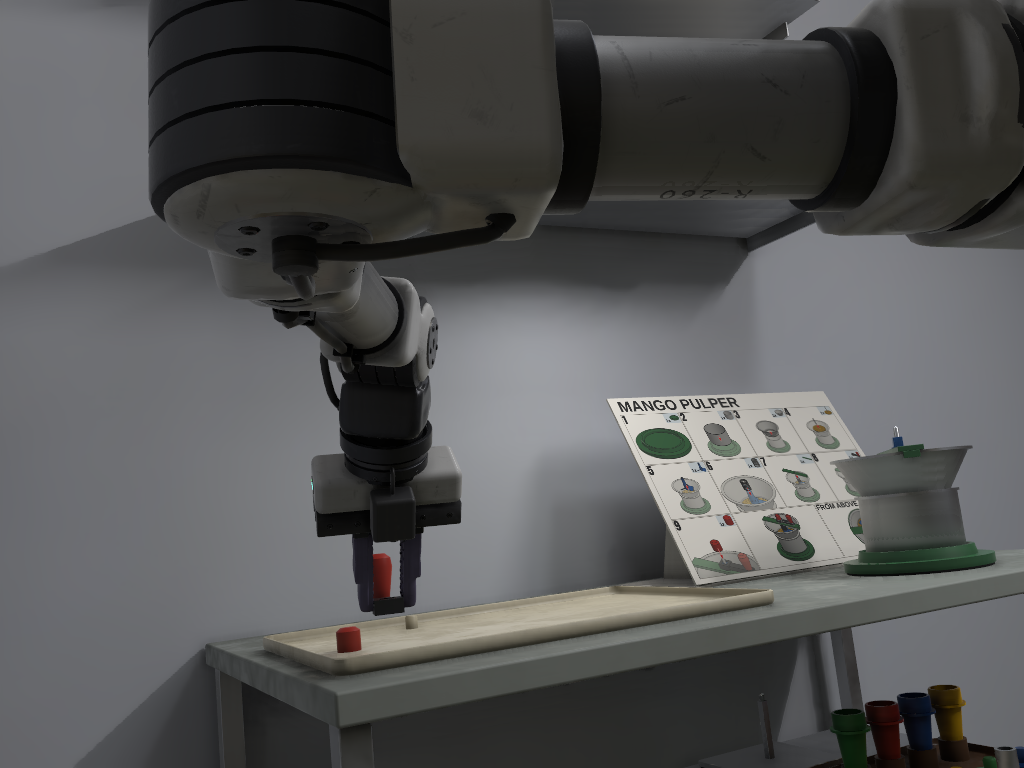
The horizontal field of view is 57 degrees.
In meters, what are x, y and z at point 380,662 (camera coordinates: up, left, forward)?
(-0.218, 0.103, 0.734)

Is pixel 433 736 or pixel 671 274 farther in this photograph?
pixel 671 274

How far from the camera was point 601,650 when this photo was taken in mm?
752

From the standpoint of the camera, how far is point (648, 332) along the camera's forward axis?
4.976 ft

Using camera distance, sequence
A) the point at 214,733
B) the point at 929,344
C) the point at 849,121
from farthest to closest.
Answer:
the point at 929,344 > the point at 214,733 > the point at 849,121

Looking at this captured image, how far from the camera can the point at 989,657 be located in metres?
1.738

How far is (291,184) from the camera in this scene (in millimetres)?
283

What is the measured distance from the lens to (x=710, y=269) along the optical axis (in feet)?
5.250

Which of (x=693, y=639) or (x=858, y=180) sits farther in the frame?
(x=693, y=639)

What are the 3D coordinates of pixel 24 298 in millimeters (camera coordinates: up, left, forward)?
(101, 576, 1110)

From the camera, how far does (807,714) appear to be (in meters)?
1.523

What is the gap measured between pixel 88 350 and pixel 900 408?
1.382 metres

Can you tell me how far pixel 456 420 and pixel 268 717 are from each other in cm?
45.7

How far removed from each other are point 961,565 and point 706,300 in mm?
657

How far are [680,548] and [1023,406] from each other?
1106mm

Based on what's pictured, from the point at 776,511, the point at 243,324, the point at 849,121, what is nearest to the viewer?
the point at 849,121

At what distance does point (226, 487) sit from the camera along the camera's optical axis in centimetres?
117.6

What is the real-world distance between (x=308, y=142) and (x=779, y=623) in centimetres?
69.5

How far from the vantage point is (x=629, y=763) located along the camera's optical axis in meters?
1.361

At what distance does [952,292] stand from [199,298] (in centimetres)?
144.9

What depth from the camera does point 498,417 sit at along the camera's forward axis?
53.78 inches

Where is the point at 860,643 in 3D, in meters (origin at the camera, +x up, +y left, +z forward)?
(-0.442, -0.594, 1.602)

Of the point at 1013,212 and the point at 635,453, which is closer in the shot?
the point at 1013,212
